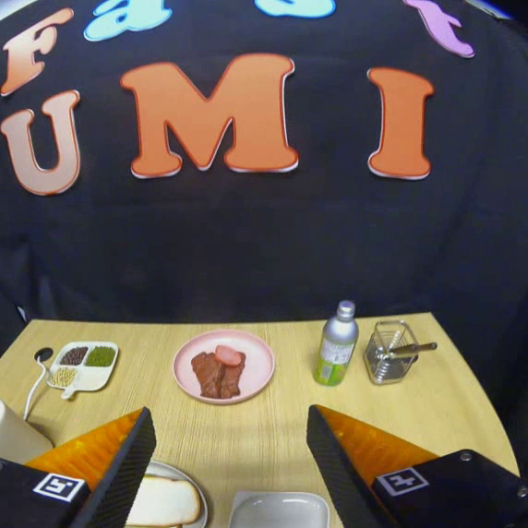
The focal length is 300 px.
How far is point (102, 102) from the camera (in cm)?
53.6
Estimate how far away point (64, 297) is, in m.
0.922
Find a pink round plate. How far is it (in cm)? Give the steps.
Position in the image: (240, 340)
Edge pixels: (173, 366), (273, 366)
Size in the image = 273 - 173 = 100 px
Physical size ≈ 21.4 cm
Distance = focal length × physical size / size in the image = 300 × 21.4 / 100 = 64.2 cm
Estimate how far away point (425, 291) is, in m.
0.743
